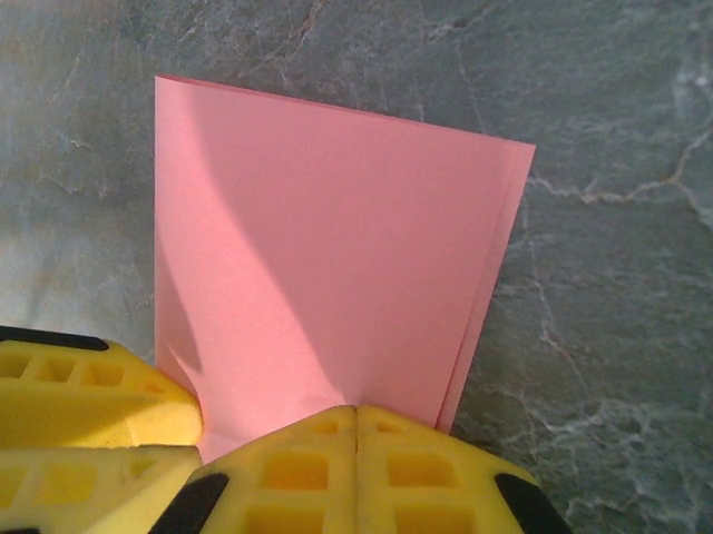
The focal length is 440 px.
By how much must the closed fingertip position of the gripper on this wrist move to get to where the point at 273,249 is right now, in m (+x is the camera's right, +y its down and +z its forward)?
(-0.020, -0.038, 0.006)

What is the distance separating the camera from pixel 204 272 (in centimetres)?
11.9

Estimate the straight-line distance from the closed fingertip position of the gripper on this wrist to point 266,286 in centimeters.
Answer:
3.9

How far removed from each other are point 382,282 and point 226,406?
0.233 feet

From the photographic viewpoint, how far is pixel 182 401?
0.128 metres

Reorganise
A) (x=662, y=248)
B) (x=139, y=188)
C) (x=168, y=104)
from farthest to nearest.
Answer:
1. (x=139, y=188)
2. (x=168, y=104)
3. (x=662, y=248)

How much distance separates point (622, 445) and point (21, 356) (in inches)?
5.74

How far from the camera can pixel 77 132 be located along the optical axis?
0.188 meters

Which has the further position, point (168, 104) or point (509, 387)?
point (168, 104)

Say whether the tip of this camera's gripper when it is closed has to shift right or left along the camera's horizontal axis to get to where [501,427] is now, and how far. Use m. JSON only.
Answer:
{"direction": "right", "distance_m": 0.023}

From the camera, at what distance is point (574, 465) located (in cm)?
6.5

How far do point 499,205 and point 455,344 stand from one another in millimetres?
25

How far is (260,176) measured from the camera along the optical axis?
0.098m

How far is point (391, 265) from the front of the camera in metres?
0.080

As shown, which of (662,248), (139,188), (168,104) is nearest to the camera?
(662,248)

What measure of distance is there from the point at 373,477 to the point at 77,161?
0.199 m

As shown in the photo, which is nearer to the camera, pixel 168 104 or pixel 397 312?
pixel 397 312

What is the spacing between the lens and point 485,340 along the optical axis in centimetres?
7.2

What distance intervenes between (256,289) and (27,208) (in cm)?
24.6

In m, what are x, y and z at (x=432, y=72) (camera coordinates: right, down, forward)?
(0.012, -0.031, 0.071)

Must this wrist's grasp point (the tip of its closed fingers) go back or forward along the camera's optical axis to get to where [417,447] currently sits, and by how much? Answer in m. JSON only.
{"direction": "back", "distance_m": 0.022}

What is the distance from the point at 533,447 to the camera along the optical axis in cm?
6.9

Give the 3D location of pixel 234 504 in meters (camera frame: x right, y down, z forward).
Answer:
(-0.017, 0.032, 0.057)

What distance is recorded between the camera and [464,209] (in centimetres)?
7.0

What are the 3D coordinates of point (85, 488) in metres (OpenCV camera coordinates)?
(-0.060, 0.049, 0.094)

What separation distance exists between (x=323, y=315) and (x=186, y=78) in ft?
0.264

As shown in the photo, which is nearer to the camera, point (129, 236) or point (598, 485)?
point (598, 485)
